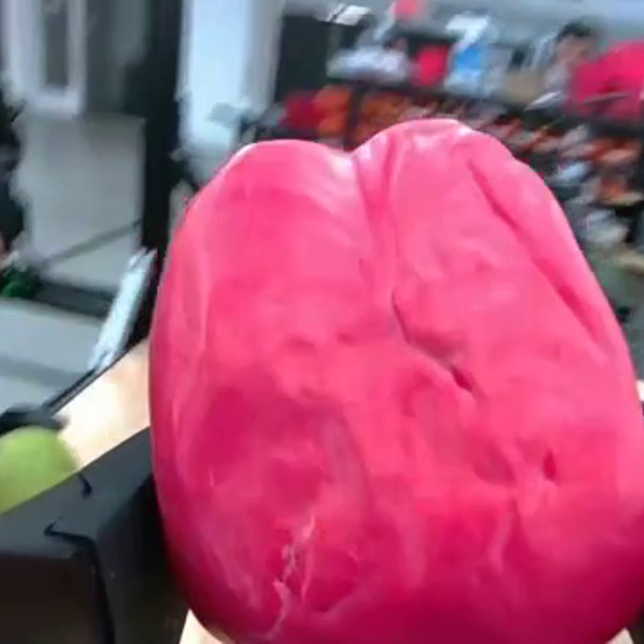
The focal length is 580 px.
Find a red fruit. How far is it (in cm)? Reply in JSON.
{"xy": [406, 491], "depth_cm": 6.5}
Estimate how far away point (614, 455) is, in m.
0.069
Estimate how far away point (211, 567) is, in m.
0.068
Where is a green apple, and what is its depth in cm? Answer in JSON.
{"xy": [29, 464], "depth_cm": 40.9}
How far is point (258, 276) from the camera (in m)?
0.074
